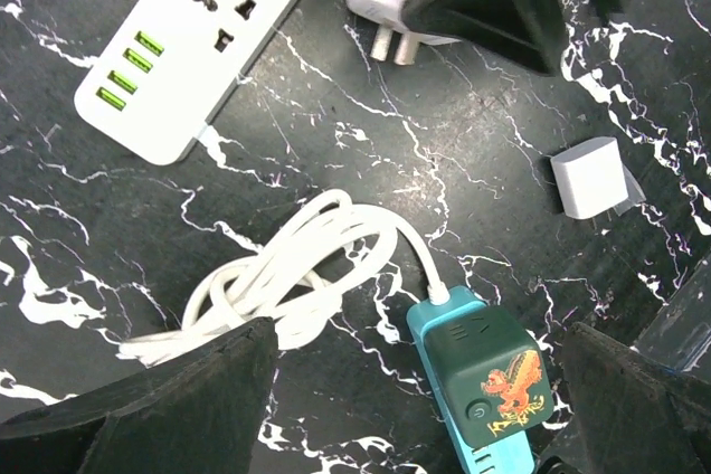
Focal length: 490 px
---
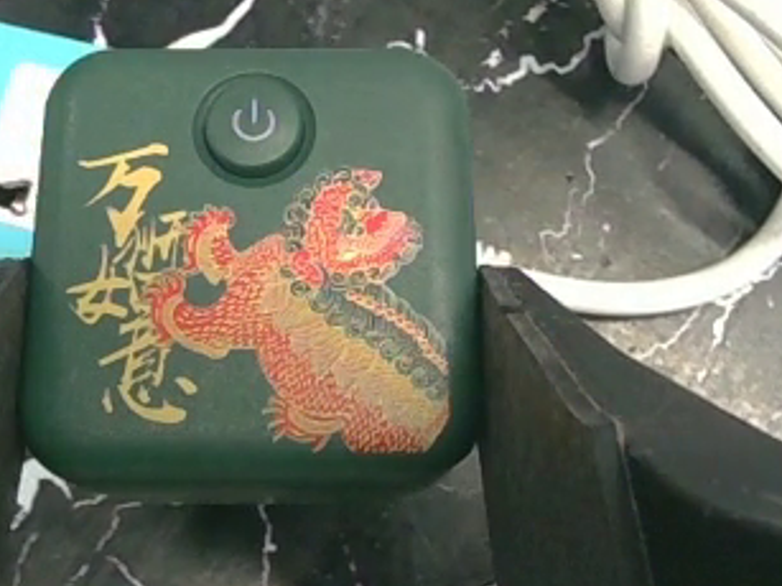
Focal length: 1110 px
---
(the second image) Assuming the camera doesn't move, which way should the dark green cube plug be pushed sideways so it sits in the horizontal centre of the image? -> Right
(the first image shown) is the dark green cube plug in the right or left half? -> Right
